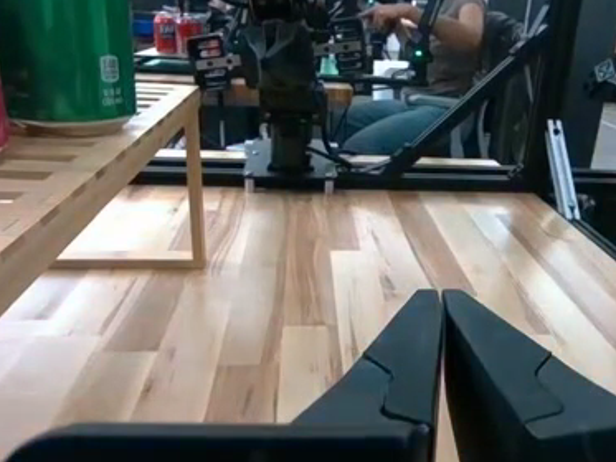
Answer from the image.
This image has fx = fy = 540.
Input: Camera-to-spot at pixel (40,215) range? In m, please. Tell me briefly.
Output: Looks like 0.197 m.
Input: I'd like the distance from the camera to the spot at pixel (268,198). In m, please. Answer in a sentence.
Output: I'd estimate 0.723 m.
Input: Is the spot at pixel (403,99) further away from the camera than the spot at pixel (68,175)? Answer yes or no.
Output: Yes
Input: Report the depth value at the spot at pixel (255,297). In m, please. Answer in a sentence.
Output: The camera is 0.480 m from the spot at pixel (255,297).
